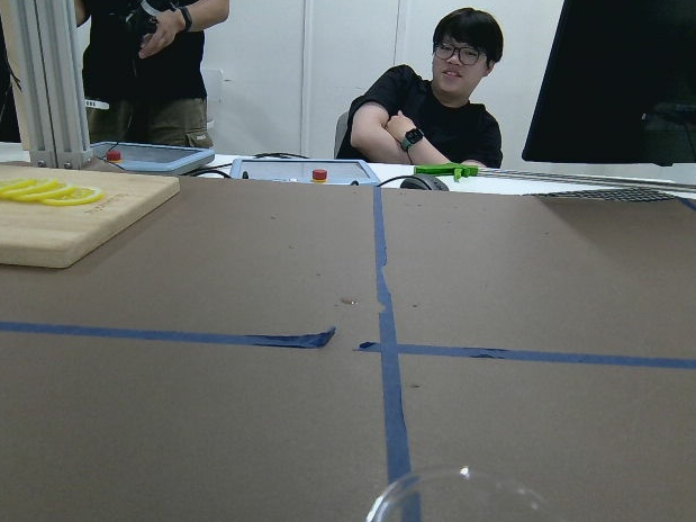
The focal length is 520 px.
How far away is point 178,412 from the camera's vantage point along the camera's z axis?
0.815ft

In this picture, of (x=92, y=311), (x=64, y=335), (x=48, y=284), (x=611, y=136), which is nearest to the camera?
(x=64, y=335)

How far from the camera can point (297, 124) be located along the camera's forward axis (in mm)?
2502

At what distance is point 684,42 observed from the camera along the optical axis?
2.285ft

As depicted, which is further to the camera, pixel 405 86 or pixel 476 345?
pixel 405 86

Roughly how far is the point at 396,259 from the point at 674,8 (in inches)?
21.72

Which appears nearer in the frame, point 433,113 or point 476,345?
point 476,345

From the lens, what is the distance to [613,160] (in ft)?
2.489

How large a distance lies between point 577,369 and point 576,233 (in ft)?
0.920

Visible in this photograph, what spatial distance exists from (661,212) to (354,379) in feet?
1.779

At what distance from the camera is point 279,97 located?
245.8 centimetres

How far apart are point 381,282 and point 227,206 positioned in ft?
0.791

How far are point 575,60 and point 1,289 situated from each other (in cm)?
67.5

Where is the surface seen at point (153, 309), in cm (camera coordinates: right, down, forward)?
(-12.7, 3.2, 34.2)

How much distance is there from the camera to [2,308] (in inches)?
13.08

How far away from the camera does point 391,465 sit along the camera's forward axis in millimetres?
224

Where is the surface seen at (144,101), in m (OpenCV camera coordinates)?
(-0.617, -0.483, 1.578)

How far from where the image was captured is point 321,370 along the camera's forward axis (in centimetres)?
28.8

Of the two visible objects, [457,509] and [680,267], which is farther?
[680,267]

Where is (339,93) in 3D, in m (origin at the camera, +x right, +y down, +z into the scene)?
(-0.042, -0.790, 2.450)

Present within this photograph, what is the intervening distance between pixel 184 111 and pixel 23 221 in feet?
4.260

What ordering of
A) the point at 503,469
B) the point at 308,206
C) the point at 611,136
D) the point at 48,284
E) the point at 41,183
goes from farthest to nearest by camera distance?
the point at 611,136 > the point at 308,206 > the point at 41,183 > the point at 48,284 > the point at 503,469

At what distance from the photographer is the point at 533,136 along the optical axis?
0.709 metres
